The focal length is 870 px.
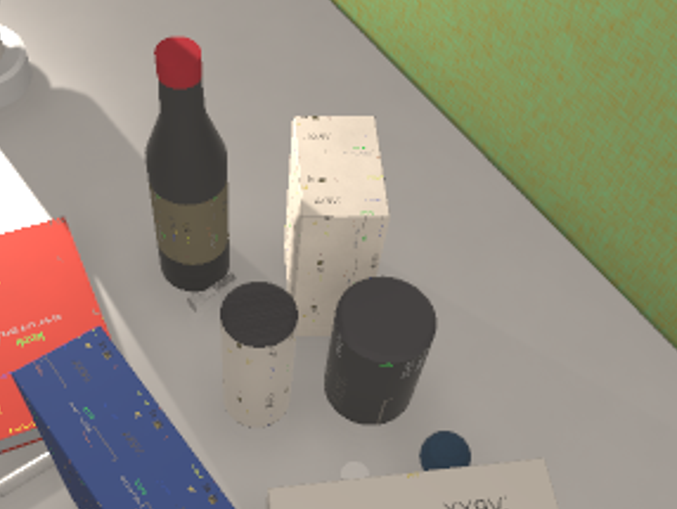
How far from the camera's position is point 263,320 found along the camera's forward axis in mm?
581

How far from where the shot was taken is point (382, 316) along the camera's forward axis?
62.1 centimetres

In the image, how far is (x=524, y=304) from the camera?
0.775m

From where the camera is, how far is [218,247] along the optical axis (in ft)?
2.351

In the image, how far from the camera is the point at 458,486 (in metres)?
0.592

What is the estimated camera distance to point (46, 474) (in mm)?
638

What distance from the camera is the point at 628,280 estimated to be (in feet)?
2.662

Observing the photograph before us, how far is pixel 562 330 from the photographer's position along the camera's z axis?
0.762 meters

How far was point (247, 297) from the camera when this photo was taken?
591 mm
